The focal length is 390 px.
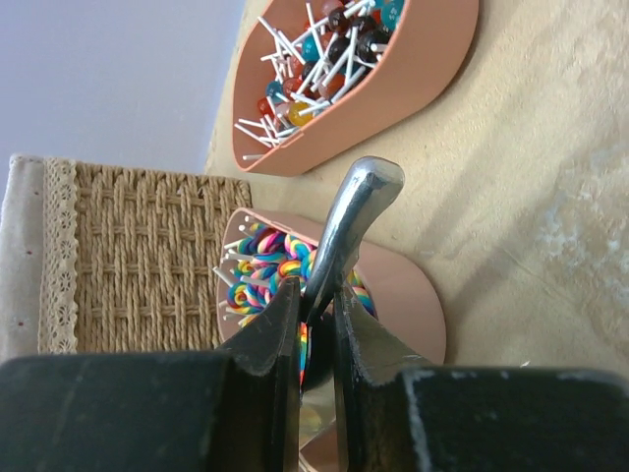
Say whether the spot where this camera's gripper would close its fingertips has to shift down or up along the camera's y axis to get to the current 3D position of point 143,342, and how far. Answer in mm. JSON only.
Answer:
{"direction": "down", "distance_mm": 52}

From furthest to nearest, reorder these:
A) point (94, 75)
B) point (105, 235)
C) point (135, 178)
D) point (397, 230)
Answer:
point (94, 75) > point (135, 178) > point (105, 235) > point (397, 230)

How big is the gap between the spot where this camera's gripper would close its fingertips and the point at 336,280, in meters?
0.029

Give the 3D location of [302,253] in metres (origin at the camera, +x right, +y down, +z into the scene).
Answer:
(-0.011, 0.006, 0.222)

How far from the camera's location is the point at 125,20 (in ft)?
1.322

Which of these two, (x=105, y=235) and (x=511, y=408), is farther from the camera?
(x=105, y=235)

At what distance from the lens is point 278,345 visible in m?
0.089

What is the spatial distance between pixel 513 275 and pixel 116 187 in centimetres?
29.2

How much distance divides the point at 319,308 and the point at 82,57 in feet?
1.450

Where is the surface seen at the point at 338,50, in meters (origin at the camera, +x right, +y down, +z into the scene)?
(0.008, -0.098, 0.197)

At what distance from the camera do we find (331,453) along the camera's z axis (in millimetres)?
173

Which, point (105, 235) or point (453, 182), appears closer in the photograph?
point (453, 182)

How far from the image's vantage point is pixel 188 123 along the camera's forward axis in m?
0.499

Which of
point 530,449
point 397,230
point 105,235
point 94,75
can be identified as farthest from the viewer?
point 94,75

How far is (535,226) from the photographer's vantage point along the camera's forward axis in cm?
13.5

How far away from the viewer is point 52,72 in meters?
0.409

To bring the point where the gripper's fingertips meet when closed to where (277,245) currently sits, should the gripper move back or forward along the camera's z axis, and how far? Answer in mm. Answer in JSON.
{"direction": "forward", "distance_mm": 91}

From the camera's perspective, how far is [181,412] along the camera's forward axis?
0.031m

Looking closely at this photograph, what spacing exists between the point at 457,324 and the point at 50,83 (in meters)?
0.480

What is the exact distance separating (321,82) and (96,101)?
363 mm

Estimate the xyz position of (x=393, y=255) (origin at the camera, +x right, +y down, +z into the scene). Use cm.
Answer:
(3.3, 0.6, 17.8)

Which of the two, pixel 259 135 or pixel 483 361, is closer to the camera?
pixel 483 361

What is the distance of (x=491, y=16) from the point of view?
154mm

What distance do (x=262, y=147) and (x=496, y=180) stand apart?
0.186 metres

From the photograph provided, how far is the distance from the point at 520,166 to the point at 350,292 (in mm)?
78

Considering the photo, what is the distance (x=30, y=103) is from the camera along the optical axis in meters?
0.420

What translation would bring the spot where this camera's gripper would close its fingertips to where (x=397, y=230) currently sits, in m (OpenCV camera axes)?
(0.039, -0.024, 0.045)
